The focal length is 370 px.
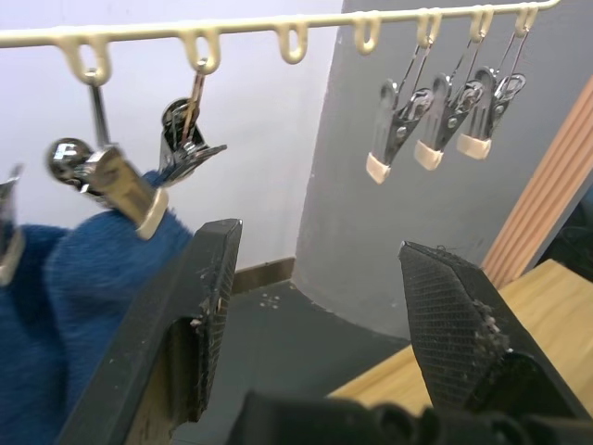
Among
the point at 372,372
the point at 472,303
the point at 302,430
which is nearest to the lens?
the point at 302,430

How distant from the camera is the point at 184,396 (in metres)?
0.070

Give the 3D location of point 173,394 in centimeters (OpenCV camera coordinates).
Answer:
(-2.2, 3.1, 6.6)

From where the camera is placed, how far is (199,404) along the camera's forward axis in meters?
0.071

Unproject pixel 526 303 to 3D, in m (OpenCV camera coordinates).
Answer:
(0.254, 0.089, 0.397)

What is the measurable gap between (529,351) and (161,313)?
6.4 cm

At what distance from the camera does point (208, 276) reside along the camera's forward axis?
71mm

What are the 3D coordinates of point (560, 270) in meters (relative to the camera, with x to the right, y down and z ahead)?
(0.326, 0.059, 0.443)

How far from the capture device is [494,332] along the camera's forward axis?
0.214ft

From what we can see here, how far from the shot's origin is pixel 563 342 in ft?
1.159

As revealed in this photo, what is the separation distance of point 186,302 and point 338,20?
13.8 cm

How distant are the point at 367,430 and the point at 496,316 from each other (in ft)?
0.114

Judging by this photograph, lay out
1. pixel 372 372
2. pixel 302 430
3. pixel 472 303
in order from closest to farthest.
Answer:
pixel 302 430 < pixel 472 303 < pixel 372 372

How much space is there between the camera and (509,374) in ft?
0.206

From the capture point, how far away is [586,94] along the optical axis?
14.05 inches

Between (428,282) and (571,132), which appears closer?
(428,282)

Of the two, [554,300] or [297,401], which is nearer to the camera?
[297,401]

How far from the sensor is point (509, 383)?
0.063 metres

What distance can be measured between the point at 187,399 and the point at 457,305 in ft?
0.187

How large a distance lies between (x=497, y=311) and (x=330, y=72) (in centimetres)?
90.3

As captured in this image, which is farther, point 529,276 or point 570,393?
point 529,276

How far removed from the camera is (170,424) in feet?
0.215

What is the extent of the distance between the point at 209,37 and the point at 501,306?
12.9 centimetres
